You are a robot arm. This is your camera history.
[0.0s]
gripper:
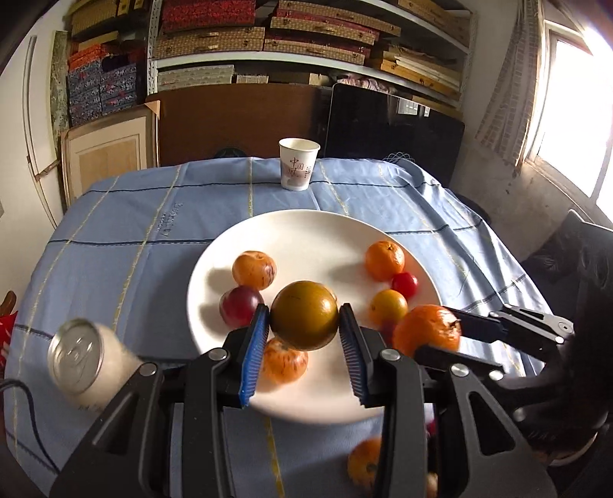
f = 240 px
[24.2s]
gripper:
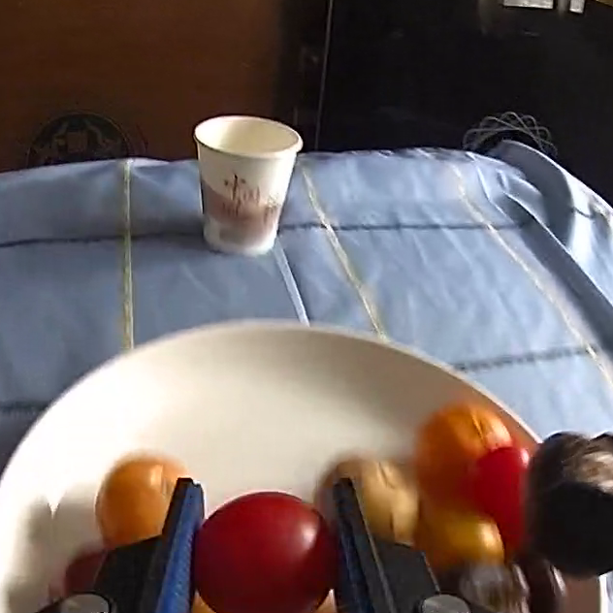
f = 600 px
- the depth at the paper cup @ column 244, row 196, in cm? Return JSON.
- {"value_cm": 39.4}
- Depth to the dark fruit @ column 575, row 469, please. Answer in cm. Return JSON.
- {"value_cm": 13.6}
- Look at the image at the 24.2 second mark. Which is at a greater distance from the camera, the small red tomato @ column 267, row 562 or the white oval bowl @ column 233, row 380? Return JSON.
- {"value": "white oval bowl"}
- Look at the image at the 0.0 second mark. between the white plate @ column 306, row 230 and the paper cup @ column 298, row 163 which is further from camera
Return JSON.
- {"value": "paper cup"}
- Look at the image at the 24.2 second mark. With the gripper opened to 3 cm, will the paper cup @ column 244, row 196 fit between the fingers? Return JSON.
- {"value": false}
